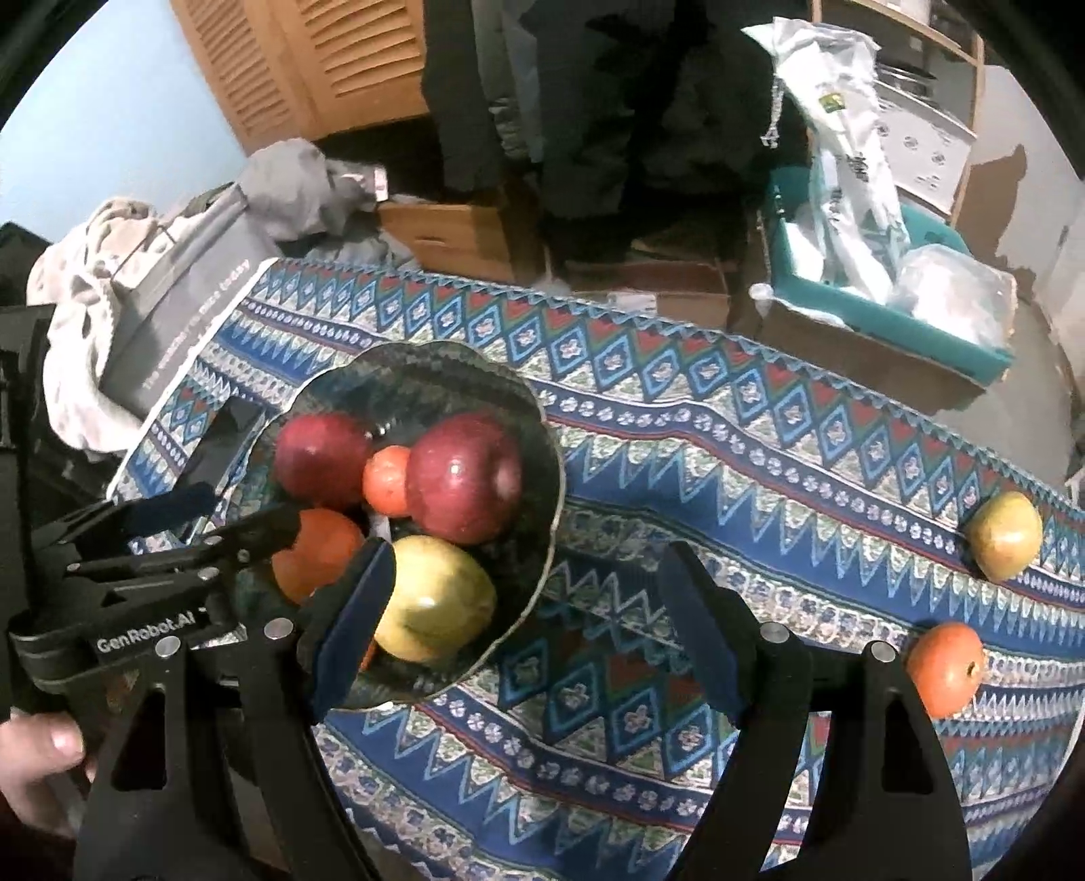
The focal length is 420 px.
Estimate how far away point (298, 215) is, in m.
0.610
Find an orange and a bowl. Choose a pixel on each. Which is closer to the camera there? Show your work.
Orange: at (386, 469), depth ≈ 24.2 cm
Bowl: at (397, 387), depth ≈ 32.4 cm
Comparison: 24.2 < 32.4
Closer: orange
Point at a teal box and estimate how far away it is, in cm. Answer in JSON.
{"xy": [788, 185], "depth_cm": 39.0}
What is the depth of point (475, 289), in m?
0.342
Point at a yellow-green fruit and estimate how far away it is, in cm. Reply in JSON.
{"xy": [442, 600], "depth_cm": 17.8}
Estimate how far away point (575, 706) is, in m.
0.171
